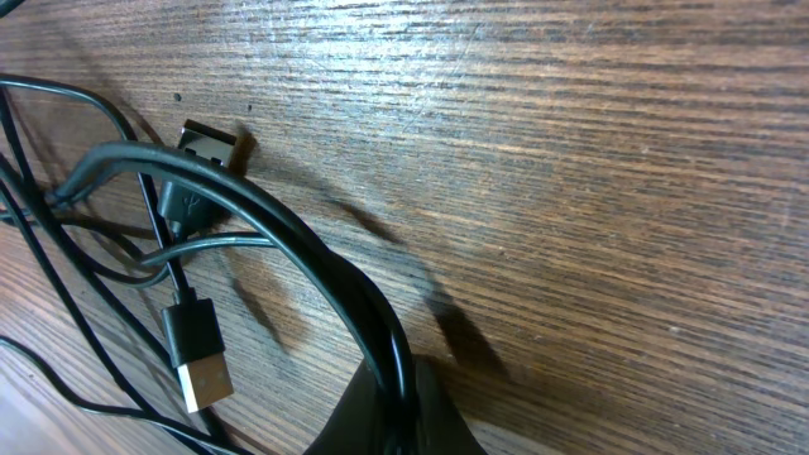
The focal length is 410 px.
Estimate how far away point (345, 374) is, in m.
0.110
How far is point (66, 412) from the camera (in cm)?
24.8
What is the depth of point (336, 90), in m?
0.085
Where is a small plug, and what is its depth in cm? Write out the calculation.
Location: (190, 317)
Endpoints: (184, 301), (210, 404)
Apparent size = √((210 - 184)² + (404 - 301)²) = 106 px
True size ≈ 3.0 cm
Depth = focal length · true size / apparent size = 410 · 3.0 / 106 = 11.6 cm
